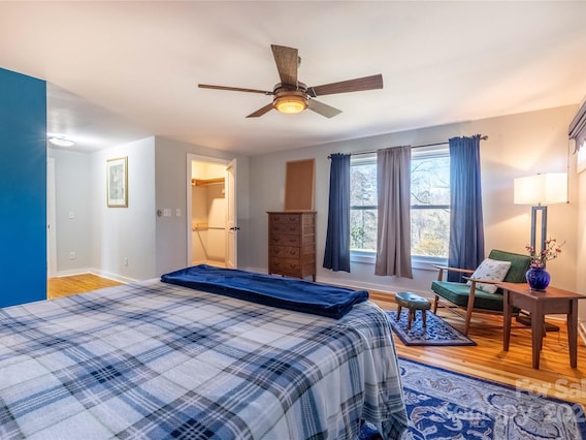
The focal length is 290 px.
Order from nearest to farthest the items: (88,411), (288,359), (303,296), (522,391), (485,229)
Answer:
1. (88,411)
2. (288,359)
3. (303,296)
4. (522,391)
5. (485,229)

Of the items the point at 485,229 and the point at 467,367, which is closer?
the point at 467,367

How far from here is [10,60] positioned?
2.28 meters

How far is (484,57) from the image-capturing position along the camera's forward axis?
2.27 m

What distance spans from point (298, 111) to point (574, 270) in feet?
11.4

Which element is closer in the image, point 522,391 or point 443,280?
point 522,391

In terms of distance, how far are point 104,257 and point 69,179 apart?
5.28 ft

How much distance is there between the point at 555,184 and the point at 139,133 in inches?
202

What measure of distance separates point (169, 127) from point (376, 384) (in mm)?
3966

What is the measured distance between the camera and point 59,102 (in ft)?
10.3

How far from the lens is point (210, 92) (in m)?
2.86

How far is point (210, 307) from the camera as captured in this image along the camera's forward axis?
1603 mm

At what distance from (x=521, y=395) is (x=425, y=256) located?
7.62ft

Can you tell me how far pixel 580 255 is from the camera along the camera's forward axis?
3078 mm

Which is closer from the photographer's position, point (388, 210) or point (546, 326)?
point (546, 326)

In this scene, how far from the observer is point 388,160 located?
14.0 ft

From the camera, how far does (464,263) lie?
366 centimetres

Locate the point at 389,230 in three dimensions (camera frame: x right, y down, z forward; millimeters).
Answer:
(1385, 156, 4228)

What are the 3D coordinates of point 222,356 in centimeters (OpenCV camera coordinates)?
(-25, 49, 104)

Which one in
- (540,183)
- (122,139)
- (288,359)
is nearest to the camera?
(288,359)

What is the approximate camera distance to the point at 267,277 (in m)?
2.15

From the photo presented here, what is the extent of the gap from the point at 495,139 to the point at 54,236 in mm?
7128

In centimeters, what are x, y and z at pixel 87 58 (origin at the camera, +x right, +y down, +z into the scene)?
(-159, -125, 226)
